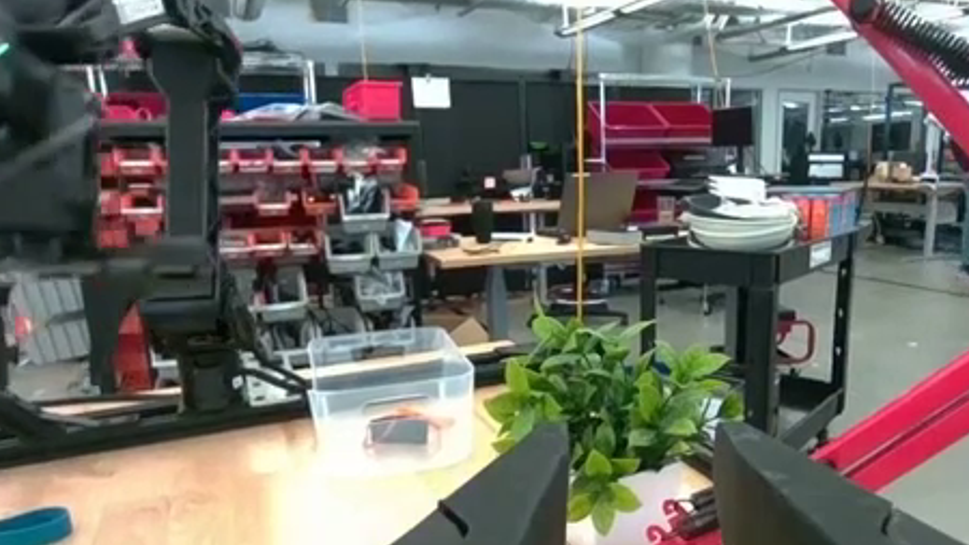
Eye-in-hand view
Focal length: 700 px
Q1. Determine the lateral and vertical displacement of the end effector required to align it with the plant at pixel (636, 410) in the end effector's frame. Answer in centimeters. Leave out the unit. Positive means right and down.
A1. [2.6, 12.6]

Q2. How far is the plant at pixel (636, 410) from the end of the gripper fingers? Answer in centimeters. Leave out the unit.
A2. 28.7

